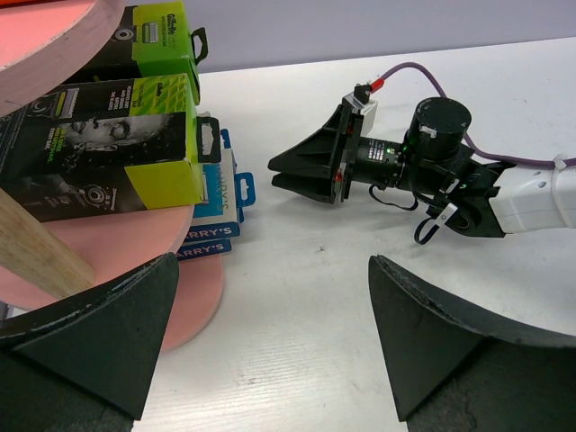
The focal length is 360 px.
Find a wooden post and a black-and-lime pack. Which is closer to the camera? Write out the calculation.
Wooden post: at (32, 254), depth ≈ 19.4 cm
Black-and-lime pack: at (104, 148), depth ≈ 24.9 cm
Compare the depths: 19.4 < 24.9
Answer: wooden post
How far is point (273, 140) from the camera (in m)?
0.593
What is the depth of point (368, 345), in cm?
42.0
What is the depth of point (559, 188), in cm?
31.6
